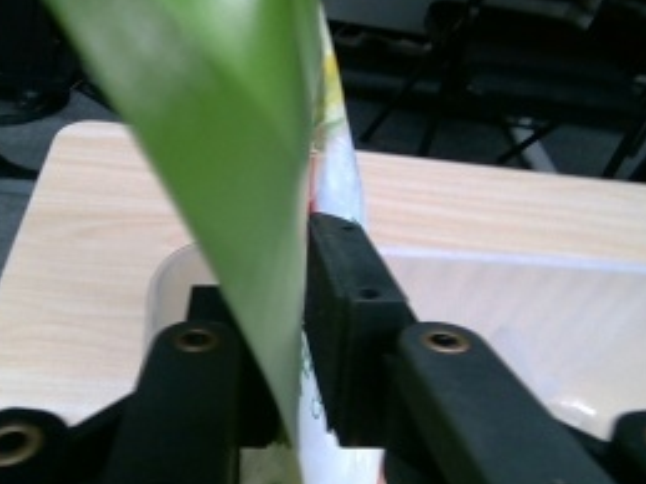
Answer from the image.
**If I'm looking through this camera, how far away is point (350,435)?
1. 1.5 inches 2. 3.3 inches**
2

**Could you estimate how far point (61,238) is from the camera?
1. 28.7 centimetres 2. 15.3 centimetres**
1

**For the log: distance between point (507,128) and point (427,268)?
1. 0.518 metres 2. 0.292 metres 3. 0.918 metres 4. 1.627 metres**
4

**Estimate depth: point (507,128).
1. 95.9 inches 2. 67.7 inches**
2

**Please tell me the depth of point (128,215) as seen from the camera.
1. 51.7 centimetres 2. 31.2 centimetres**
2

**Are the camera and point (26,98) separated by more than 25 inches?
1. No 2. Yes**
2

